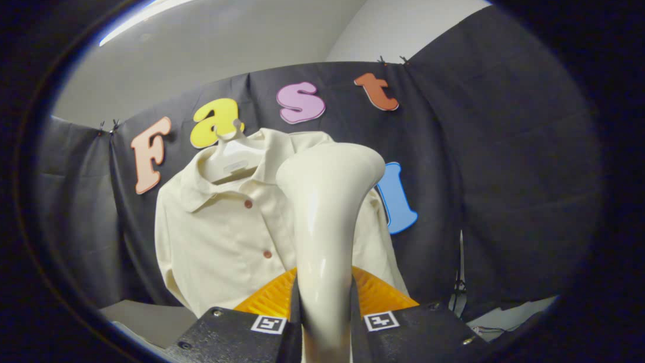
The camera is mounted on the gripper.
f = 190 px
Operator: How far into the scene is the cream buttoned shirt @ (223,232), counting from the camera? [inches]
Robot: 10.7 inches
Operator: Please compute the straight-line distance between pixel (423,237) and the cream buttoned shirt @ (223,232). [inches]
Robot: 26.8 inches
Operator: Can you tell how far pixel (448,302) is from the camera? [inches]
Robot: 25.7 inches
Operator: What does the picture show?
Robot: A gripper holds a glossy cream object with a flared top in front of a cream buttoned garment on a white hanger, with colourful letters on a black curtain behind.
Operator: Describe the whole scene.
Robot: A fisheye view shows a gripper with orange fingers and black-and-white markers holding a smooth cream object that widens at the top. Behind it, a cream collared garment with brown buttons hangs on a white hanger. Colourful letters, including F, a, s and t, are attached to a black curtain below a pale ceiling with a light.
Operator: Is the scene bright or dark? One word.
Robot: Bright
